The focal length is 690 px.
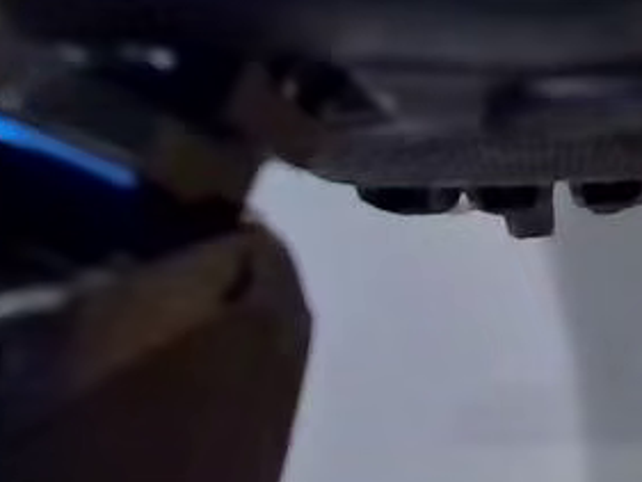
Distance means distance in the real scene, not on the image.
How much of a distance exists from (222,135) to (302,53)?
0.033 ft

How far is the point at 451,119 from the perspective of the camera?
0.214 feet

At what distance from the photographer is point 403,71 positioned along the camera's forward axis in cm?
5.8

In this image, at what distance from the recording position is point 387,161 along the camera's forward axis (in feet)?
0.261

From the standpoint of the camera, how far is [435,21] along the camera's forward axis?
5.4 centimetres

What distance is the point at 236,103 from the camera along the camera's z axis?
62mm

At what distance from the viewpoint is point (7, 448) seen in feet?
0.152

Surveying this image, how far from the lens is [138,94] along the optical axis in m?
0.060

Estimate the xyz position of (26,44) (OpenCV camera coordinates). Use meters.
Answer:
(-0.022, -0.015, 0.063)

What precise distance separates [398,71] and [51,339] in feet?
0.106

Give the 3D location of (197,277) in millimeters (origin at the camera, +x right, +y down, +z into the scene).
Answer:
(-9, 3, 59)

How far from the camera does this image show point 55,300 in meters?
0.049

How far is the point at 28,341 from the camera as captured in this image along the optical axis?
4.7cm

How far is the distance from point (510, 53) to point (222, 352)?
0.035 metres

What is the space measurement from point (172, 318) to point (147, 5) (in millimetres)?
23

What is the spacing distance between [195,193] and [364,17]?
2.0 centimetres

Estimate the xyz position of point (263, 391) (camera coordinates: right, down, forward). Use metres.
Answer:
(-0.005, 0.015, 0.068)
